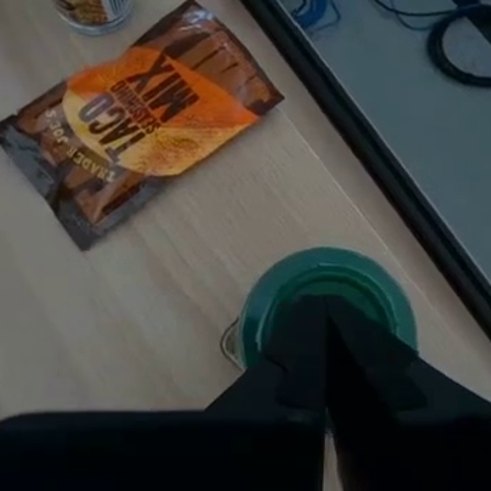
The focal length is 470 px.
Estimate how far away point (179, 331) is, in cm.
21.5
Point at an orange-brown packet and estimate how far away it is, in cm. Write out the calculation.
Position in the image: (141, 116)
Edge pixels: (38, 189), (237, 40)
Size in pixels = √((237 − 38)² + (189 − 40)²) = 249 px
Physical size ≈ 12.4 cm
Depth = focal length × physical size / size in pixels = 470 × 12.4 / 249 = 23.4 cm
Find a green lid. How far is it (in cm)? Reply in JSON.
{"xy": [332, 271], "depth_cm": 12.4}
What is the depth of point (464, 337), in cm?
37.3
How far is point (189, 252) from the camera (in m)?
0.22
